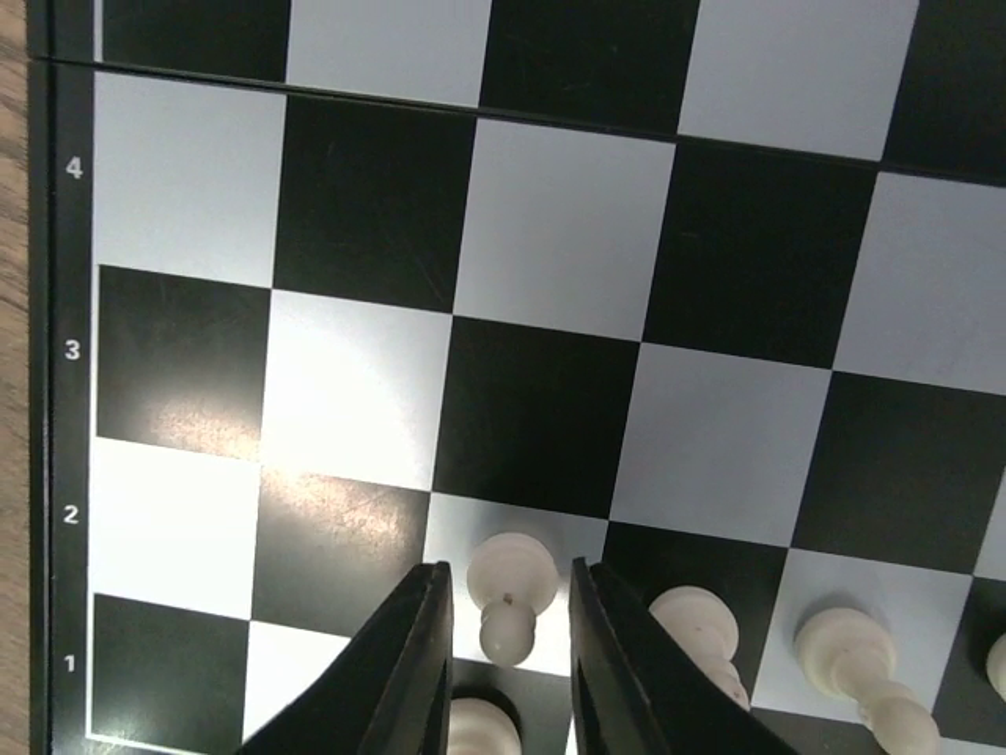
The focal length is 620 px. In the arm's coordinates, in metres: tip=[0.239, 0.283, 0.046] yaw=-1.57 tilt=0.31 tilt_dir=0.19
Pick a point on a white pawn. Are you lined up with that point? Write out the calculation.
White pawn: pixel (511, 570)
Going straight down, the gripper lands at: (511, 585)
Offset right in the image ~ 0.000 m
Offset up in the image ~ 0.001 m
Image right, in the arm's axes = (cos(yaw), sin(yaw)) = (cos(-1.57), sin(-1.57)) = (0.001, -1.000)
Image up, in the arm's axes = (-sin(yaw), cos(yaw)) = (1.000, 0.001)
Move = offset right * image right + offset up * image up = 0.000 * (0.001, -1.000) + 0.001 * (1.000, 0.001) = (0.001, 0.000) m
Goal = tip + move = (0.239, 0.283) + (0.001, 0.000) = (0.240, 0.283) m
Length of the move = sqrt(0.001**2 + 0.000**2) = 0.001 m
Lined up (within 0.02 m)? 0.001 < 0.02, so yes
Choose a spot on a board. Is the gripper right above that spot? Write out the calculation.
Board: pixel (631, 283)
Going straight down, the gripper lands at: (511, 585)
Offset right in the image ~ 0.019 m
Offset up in the image ~ 0.049 m
Image right, in the arm's axes = (cos(yaw), sin(yaw)) = (cos(-1.57), sin(-1.57)) = (0.001, -1.000)
Image up, in the arm's axes = (-sin(yaw), cos(yaw)) = (1.000, 0.001)
Move = offset right * image right + offset up * image up = 0.019 * (0.001, -1.000) + 0.049 * (1.000, 0.001) = (0.049, -0.019) m
Goal = tip + move = (0.239, 0.283) + (0.049, -0.019) = (0.288, 0.264) m
Length of the move = sqrt(0.049**2 + (-0.019)**2) = 0.053 m
Lined up (within 0.02 m)? 0.053 >= 0.02, so no
